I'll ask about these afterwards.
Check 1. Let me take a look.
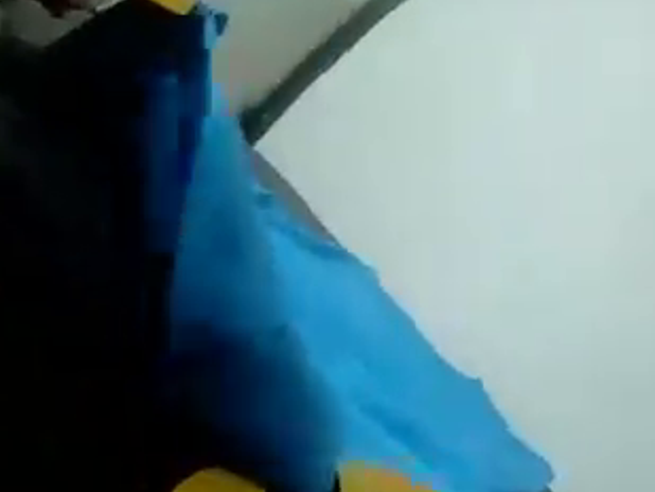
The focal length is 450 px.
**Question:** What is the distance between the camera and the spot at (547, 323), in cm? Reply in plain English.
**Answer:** It's about 64.2cm away.

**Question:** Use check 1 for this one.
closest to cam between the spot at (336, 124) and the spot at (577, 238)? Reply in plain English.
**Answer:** The spot at (577, 238).

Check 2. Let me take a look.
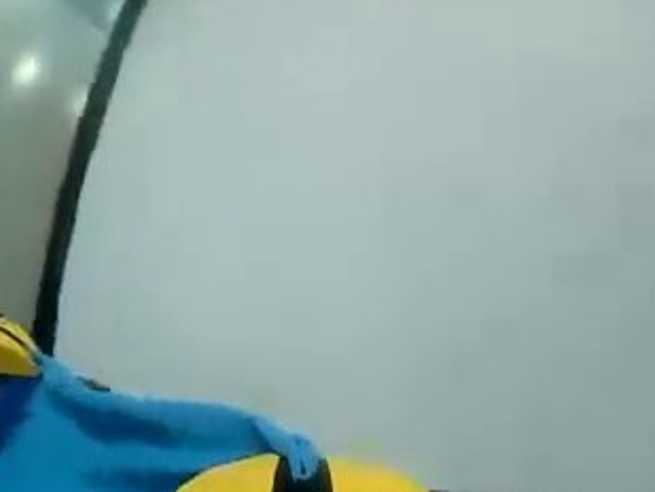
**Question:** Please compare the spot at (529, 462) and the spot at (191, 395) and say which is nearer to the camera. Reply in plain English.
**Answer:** the spot at (529, 462)

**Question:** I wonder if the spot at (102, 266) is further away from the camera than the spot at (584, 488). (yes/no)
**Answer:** Yes.

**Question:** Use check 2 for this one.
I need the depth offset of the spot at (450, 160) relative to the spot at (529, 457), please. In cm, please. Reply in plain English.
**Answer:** The spot at (450, 160) is 14.1cm farther back.

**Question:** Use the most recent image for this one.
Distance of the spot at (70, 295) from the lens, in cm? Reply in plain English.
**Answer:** Looks like 103.0cm.

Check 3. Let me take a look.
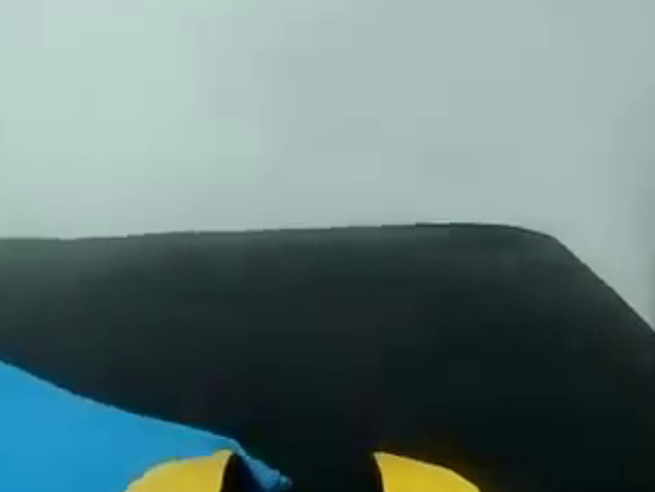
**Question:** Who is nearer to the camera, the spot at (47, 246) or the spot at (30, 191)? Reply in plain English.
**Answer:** The spot at (47, 246) is the nearer one.

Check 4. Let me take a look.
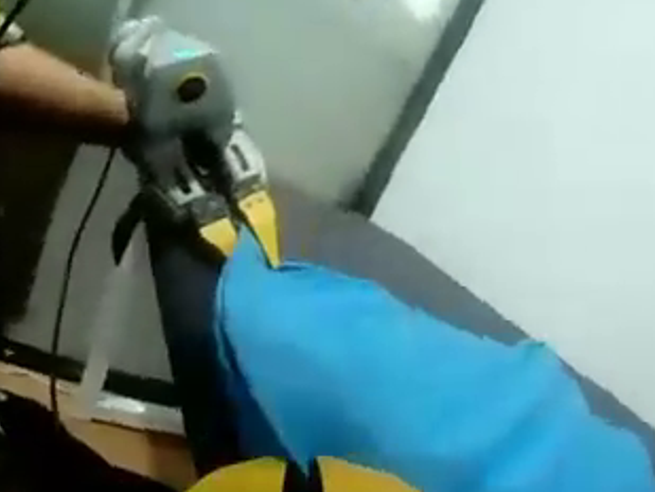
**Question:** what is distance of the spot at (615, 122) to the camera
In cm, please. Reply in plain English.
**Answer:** The spot at (615, 122) sits about 74.4cm away.

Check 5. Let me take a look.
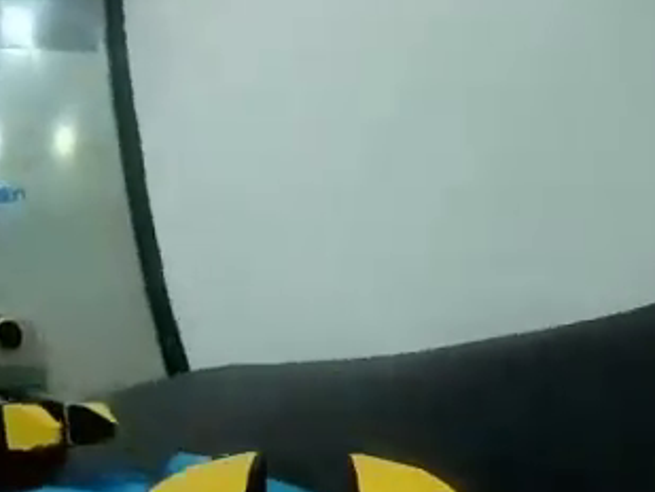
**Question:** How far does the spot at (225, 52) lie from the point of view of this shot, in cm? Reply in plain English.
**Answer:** 89.2cm, roughly.

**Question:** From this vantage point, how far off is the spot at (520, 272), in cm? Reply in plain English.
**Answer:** I'd say 56.3cm.

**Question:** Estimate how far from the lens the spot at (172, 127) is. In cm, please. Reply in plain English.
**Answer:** Around 105.5cm.

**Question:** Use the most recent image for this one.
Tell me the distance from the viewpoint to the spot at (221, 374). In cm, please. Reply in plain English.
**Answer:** Its depth is about 88.2cm.

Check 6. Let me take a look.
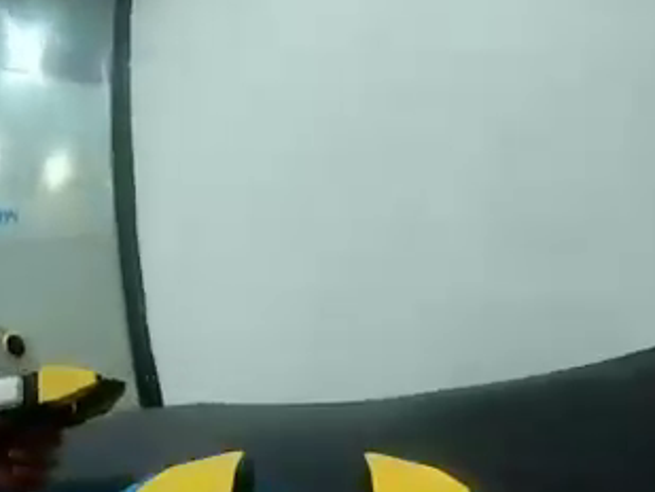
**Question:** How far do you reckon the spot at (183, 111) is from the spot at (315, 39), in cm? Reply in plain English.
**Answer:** I'd say 43.4cm.

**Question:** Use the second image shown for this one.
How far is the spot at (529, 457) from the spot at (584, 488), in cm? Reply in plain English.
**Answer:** ~10.4cm

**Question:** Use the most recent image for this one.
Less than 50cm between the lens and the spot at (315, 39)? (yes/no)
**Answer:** No.

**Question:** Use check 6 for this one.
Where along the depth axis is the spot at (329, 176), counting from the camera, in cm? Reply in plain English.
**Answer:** Somewhere near 76.9cm.

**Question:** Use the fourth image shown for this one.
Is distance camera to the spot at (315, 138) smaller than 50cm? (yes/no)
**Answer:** No.

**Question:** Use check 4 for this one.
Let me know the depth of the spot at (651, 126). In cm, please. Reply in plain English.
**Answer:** Maybe 67.4cm.

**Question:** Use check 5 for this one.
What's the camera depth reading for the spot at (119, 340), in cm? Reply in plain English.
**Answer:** I'd estimate 107.0cm.

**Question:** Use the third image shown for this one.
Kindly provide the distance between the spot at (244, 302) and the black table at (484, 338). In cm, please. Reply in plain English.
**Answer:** That's roughly 15.3cm.

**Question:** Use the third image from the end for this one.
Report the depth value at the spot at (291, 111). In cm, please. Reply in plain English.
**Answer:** I'd say 112.7cm.

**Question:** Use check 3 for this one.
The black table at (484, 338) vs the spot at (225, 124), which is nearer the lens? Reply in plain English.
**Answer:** The black table at (484, 338), by the look of it.

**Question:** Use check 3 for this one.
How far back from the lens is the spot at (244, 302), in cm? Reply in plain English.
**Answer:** Its depth is about 28.8cm.

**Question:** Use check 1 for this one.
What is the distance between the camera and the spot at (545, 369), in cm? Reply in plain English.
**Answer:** Close to 61.8cm.

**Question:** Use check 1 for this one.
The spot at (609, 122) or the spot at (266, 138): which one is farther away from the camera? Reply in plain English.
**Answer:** That's the spot at (266, 138).

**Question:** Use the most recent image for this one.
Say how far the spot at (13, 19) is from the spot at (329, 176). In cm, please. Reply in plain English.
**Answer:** Looks like 114.9cm.

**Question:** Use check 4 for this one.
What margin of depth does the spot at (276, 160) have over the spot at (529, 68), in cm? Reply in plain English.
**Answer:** Looks like 20.9cm.

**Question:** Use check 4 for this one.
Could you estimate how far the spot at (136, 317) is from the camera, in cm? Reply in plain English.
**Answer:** That's 111.1cm.

